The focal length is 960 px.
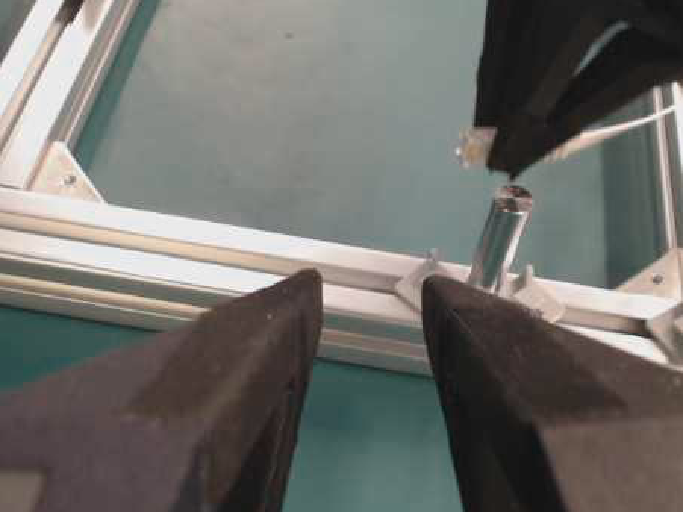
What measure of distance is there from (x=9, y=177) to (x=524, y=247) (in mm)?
198

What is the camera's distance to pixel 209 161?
39.6 cm

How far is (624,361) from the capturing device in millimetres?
93

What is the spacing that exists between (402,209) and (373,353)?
0.257 feet

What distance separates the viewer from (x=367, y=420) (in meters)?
0.328

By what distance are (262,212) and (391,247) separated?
0.053 m

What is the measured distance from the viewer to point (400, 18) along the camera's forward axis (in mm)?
469

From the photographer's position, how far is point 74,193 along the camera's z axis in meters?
0.352

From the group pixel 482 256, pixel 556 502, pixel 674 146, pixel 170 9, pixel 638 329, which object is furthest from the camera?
pixel 170 9

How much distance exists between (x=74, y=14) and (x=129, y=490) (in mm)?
383

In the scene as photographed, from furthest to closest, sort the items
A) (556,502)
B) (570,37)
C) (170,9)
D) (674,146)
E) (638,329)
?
1. (170,9)
2. (674,146)
3. (638,329)
4. (570,37)
5. (556,502)

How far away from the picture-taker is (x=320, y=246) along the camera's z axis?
1.121ft

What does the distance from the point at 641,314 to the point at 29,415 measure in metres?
0.291

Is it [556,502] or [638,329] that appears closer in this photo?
[556,502]

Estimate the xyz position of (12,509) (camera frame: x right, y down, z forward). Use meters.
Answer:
(-0.022, 0.017, 0.066)

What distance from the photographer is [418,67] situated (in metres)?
0.448

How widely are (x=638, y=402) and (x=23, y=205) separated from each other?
29.0 cm

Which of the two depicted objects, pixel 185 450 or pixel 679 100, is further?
pixel 679 100

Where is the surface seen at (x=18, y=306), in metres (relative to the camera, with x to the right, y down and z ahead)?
(-0.113, 0.018, 0.338)

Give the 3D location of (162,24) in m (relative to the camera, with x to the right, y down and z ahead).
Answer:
(-0.083, -0.107, 0.447)

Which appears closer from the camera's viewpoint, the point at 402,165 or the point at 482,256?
the point at 482,256

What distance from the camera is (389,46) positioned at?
1.492ft

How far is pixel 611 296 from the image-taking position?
34.1 cm
